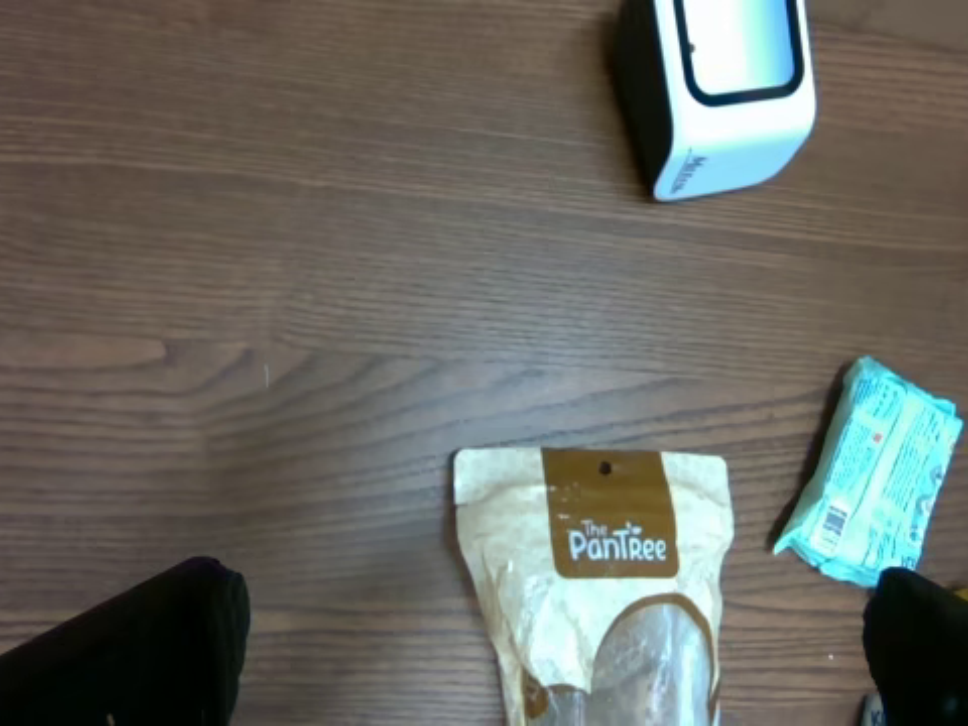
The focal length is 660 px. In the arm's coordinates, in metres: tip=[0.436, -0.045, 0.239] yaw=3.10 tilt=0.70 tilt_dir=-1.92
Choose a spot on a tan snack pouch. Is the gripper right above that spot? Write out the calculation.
Tan snack pouch: at (595, 527)
Going straight down, the gripper lands at: (426, 528)
Gap right in the picture ≈ 0.078 m
Gap up in the picture ≈ 0.001 m
Picture right, in the arm's axes = (cos(yaw), sin(yaw)) = (cos(3.10), sin(3.10)) = (-0.999, 0.042)
Picture up, in the arm's axes = (-sin(yaw), cos(yaw)) = (-0.042, -0.999)
Move = gap right * picture right + gap up * picture up = 0.078 * (-0.999, 0.042) + 0.001 * (-0.042, -0.999) = (-0.078, 0.002) m
New position = tip + move = (0.436, -0.045) + (-0.078, 0.002) = (0.358, -0.043) m
Length of the move = sqrt((-0.078)^2 + 0.002^2) = 0.078 m
Lined up (within 0.02 m)? 0.078 >= 0.02, so no
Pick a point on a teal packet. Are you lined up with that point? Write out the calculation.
Teal packet: at (860, 521)
Going straight down, the gripper lands at: (426, 528)
Gap right in the picture ≈ 0.233 m
Gap up in the picture ≈ 0.005 m
Picture right, in the arm's axes = (cos(yaw), sin(yaw)) = (cos(3.10), sin(3.10)) = (-0.999, 0.042)
Picture up, in the arm's axes = (-sin(yaw), cos(yaw)) = (-0.042, -0.999)
Move = gap right * picture right + gap up * picture up = 0.233 * (-0.999, 0.042) + 0.005 * (-0.042, -0.999) = (-0.233, 0.005) m
New position = tip + move = (0.436, -0.045) + (-0.233, 0.005) = (0.203, -0.040) m
Length of the move = sqrt((-0.233)^2 + 0.005^2) = 0.233 m
Lined up (within 0.02 m)? 0.233 >= 0.02, so no
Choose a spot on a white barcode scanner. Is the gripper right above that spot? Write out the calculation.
White barcode scanner: at (712, 59)
Going straight down, the gripper lands at: (426, 528)
Gap right in the picture ≈ 0.126 m
Gap up in the picture ≈ 0.233 m
Picture right, in the arm's axes = (cos(yaw), sin(yaw)) = (cos(3.10), sin(3.10)) = (-0.999, 0.042)
Picture up, in the arm's axes = (-sin(yaw), cos(yaw)) = (-0.042, -0.999)
Move = gap right * picture right + gap up * picture up = 0.126 * (-0.999, 0.042) + 0.233 * (-0.042, -0.999) = (-0.136, -0.227) m
New position = tip + move = (0.436, -0.045) + (-0.136, -0.227) = (0.300, -0.272) m
Length of the move = sqrt((-0.136)^2 + (-0.227)^2) = 0.265 m
Lined up (within 0.02 m)? 0.265 >= 0.02, so no
